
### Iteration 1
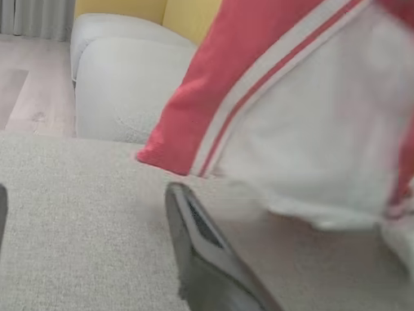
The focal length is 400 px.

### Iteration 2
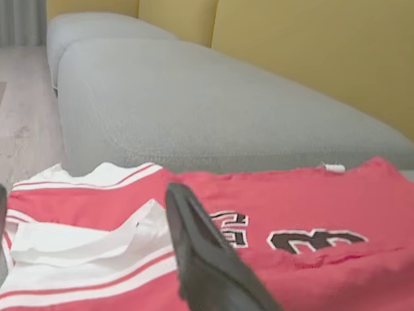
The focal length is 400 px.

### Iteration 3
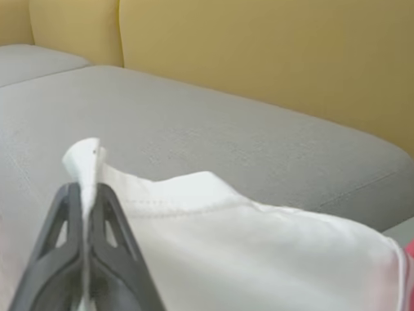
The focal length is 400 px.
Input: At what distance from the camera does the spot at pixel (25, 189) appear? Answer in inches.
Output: 25.0
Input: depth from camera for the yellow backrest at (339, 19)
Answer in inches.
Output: 31.2
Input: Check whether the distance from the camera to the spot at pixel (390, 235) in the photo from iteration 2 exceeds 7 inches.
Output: yep
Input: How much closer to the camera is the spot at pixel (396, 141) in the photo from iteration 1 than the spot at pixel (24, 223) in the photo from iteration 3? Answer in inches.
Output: 13.8
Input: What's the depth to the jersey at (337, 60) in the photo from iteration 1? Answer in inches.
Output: 9.8
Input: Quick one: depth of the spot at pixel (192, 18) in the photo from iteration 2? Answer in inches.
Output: 71.2
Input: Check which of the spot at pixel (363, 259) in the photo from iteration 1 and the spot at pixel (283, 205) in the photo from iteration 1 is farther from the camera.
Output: spot at pixel (363, 259) in the photo from iteration 1
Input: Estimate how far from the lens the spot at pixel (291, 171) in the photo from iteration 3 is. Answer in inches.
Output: 24.0
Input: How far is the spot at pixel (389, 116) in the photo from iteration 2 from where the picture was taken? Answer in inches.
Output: 36.0
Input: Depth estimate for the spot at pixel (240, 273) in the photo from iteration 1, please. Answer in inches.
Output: 3.1
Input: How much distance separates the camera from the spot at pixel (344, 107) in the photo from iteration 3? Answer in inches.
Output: 32.6
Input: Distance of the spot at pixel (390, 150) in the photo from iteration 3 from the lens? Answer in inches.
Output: 27.8
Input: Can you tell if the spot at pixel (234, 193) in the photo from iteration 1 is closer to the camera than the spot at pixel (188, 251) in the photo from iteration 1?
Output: nope
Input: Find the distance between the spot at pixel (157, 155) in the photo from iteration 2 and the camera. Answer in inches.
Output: 23.3
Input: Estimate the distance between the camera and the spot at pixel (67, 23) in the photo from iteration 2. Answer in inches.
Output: 78.8
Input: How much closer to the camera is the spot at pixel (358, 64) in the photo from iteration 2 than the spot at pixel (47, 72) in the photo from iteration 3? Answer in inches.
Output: 14.2
